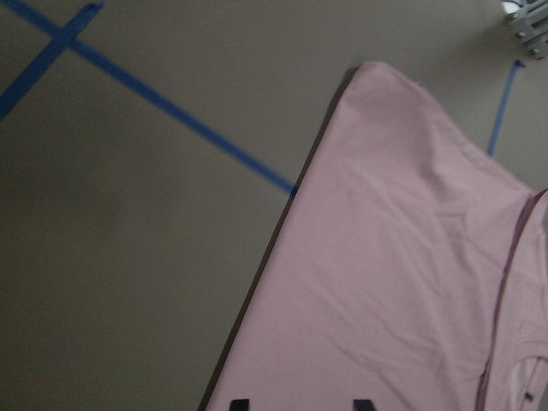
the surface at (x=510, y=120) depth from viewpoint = 19.2 inches
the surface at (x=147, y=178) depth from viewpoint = 11.2 inches
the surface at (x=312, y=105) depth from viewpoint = 14.1 inches
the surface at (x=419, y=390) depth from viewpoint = 14.3 inches
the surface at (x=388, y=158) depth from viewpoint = 15.3 inches
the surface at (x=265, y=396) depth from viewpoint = 11.7 inches
